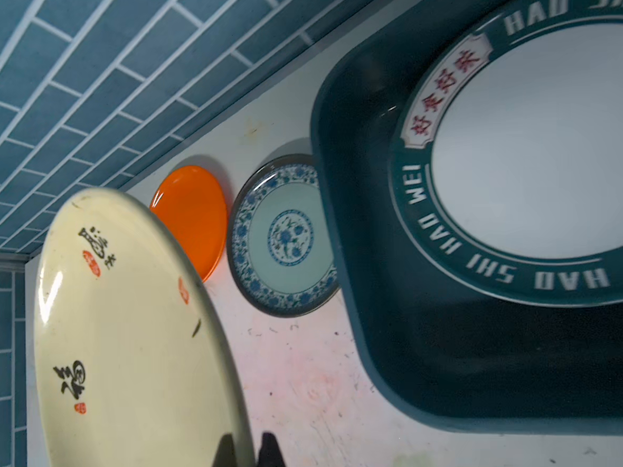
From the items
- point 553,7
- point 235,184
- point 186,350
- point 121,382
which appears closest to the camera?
point 186,350

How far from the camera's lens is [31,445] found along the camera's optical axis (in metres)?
0.591

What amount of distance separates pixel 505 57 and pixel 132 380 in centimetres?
28.5

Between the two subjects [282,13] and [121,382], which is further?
[282,13]

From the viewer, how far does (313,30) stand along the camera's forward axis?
399mm

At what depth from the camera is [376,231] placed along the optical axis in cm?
31.3

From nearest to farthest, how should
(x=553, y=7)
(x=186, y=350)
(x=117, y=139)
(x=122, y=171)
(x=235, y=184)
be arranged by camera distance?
(x=186, y=350), (x=553, y=7), (x=235, y=184), (x=117, y=139), (x=122, y=171)

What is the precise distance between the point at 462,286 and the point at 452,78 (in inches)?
5.48

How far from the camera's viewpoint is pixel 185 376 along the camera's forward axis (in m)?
0.118

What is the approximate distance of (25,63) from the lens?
0.312 m

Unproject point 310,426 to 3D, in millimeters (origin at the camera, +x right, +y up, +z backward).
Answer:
(-4, -170, -334)

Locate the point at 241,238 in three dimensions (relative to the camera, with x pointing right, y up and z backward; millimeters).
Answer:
(-80, -7, -390)

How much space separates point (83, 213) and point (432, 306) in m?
0.255

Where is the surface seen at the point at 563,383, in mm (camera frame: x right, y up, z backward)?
(143, -83, -239)

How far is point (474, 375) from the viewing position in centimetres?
26.9

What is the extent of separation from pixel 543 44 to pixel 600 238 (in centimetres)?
11.5

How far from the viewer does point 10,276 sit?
27.69 inches

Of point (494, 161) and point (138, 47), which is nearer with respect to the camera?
point (494, 161)

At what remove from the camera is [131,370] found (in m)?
0.136

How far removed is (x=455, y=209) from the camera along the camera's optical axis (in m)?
0.267

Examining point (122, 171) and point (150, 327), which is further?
point (122, 171)

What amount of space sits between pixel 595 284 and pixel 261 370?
27.2 cm

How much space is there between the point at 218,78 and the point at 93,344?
350mm
